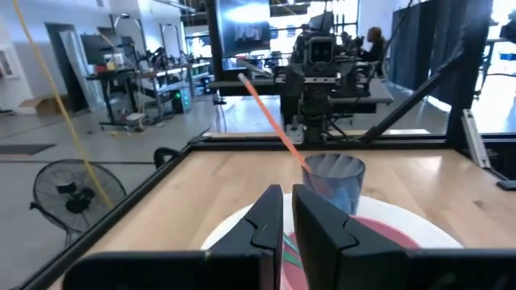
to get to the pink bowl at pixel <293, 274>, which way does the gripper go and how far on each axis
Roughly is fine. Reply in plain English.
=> The pink bowl at pixel <293, 274> is 2 centimeters right, 15 centimeters down and 10 centimeters forward.
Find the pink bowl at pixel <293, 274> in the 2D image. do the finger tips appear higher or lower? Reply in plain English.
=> In the 2D image, the finger tips appear higher than the pink bowl at pixel <293, 274>.
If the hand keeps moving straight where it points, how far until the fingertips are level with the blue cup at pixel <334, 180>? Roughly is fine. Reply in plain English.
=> That'd be 20 centimeters.
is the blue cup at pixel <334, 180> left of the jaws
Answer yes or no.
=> no
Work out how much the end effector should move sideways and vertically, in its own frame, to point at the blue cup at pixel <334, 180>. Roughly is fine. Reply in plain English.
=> To line the gripper up with the blue cup at pixel <334, 180> in its own frame, it should move 8 centimeters right and 10 centimeters down.
